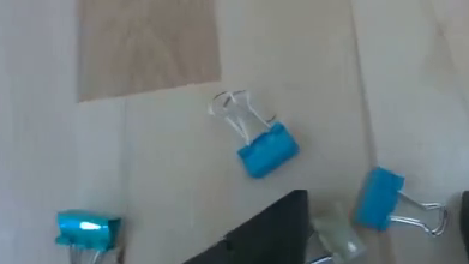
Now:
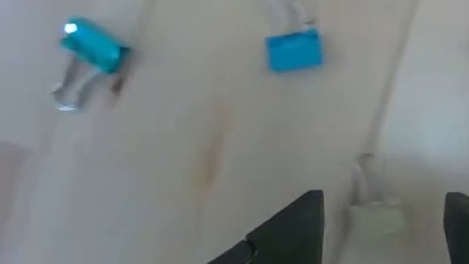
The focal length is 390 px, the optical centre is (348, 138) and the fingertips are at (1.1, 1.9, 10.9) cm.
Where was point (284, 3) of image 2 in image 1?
[241, 112]
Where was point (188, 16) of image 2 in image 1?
[161, 163]
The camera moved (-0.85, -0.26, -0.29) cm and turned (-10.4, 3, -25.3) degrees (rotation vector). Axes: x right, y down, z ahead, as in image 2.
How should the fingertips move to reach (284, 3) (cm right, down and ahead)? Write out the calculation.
In image 1: (241, 112)
Lens distortion: small
Corrected for the turn = (241, 112) rotated by (10.4, -3, 25.3) degrees = (253, -10)
Disparity in x = 253 - 284 = -31 px
Pixels from centre = 253 - 348 = -95 px
Depth = (focal length * move right - pixels from centre * move ahead) / disparity = (390 * (-0.85) - (-95) * (-0.29)) / (-31) = (-331.5 - 27.55) / (-31) = -359.05 / (-31) = 11.6 cm
Right of the camera = (x - centre x) * depth / focal length = (284 - 348) * 11.6 / 390 = -1.9 cm
Down from the camera = (y - centre y) * depth / focal length = (3 - 138) * 11.6 / 390 = -4.0 cm
Offset = (right, down, depth) - fingertips = (-1.9, -4.0, 11.6) - (1.1, 1.9, 10.9) = (-3.0, -5.9, 0.7) cm
If I closed now, would that point be between the fingertips? no
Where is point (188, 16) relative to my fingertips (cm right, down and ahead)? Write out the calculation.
In image 1: (161, 163)
Lens distortion: small
Corrected for the turn = (161, 163) rotated by (10.4, -3, 25.3) degrees = (154, 2)
Disparity in x = 154 - 188 = -34 px
Pixels from centre = 154 - 348 = -194 px
Depth = (focal length * move right - pixels from centre * move ahead) / disparity = (390 * (-0.85) - (-194) * (-0.29)) / (-34) = (-331.5 - 56.26) / (-34) = -387.76 / (-34) = 11.4 cm
Right of the camera = (x - centre x) * depth / focal length = (188 - 348) * 11.4 / 390 = -4.7 cm
Down from the camera = (y - centre y) * depth / focal length = (16 - 138) * 11.4 / 390 = -3.6 cm
Offset = (right, down, depth) - fingertips = (-4.7, -3.6, 11.4) - (1.1, 1.9, 10.9) = (-5.8, -5.5, 0.5) cm
If I closed now, would that point be between the fingertips? no
